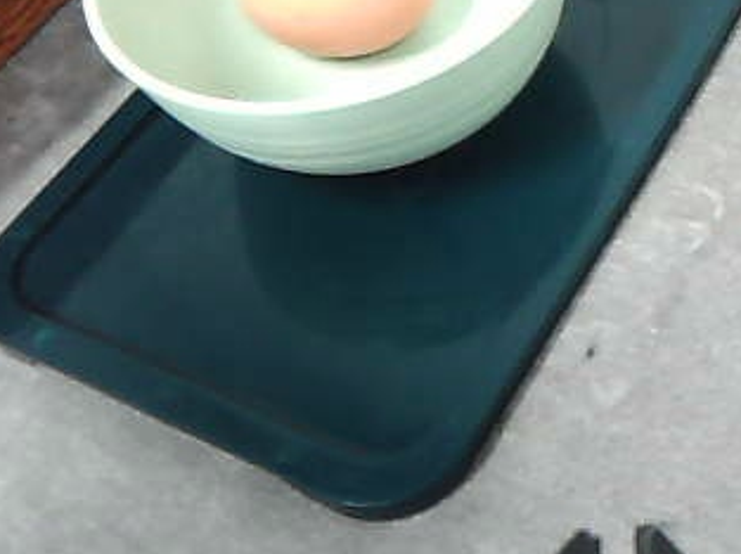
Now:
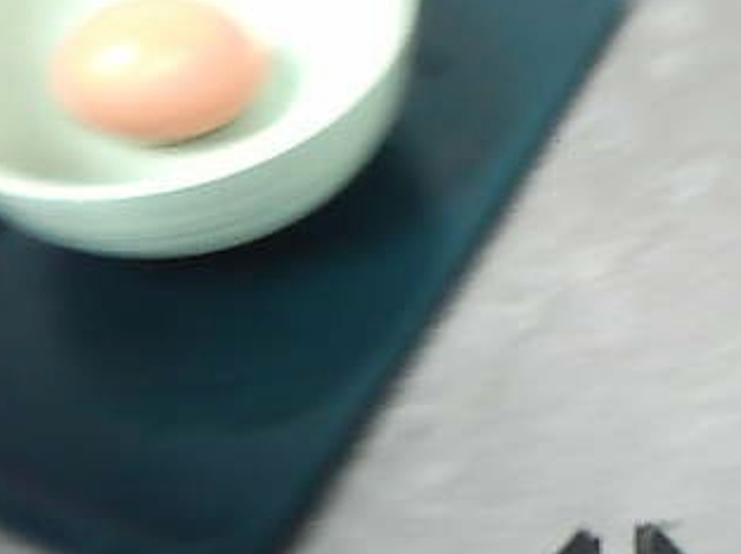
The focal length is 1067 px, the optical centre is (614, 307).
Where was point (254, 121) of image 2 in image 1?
[429, 35]
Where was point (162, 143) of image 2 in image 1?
[343, 56]
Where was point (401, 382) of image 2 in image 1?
[575, 300]
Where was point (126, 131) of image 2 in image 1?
[308, 44]
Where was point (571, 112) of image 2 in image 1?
out of view
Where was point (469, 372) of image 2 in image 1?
[643, 291]
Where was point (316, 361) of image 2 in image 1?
[492, 277]
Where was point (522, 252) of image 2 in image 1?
[694, 167]
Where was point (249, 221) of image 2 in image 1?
[428, 137]
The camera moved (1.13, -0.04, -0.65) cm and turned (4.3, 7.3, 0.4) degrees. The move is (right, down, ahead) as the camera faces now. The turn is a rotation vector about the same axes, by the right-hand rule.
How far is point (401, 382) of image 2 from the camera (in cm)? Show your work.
Same point in image 1: (575, 300)
Lens distortion: small
Corrected for the turn = (575, 300) rotated by (-4.3, -7.3, -0.4) degrees = (437, 381)
Shift in x = 437 - 401 = 36 px
Pixels from centre = 437 - 614 = -177 px
Depth = (focal length * move right - pixels from centre * move ahead) / shift = (1067 * 1.13 - (-177) * (-0.65)) / 36 = (1205.71 - 115.05) / 36 = 1090.66 / 36 = 30.3 cm
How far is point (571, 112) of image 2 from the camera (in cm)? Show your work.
Same point in image 1: out of view, so can't triangulate
Depth by eye: about 36.2 cm
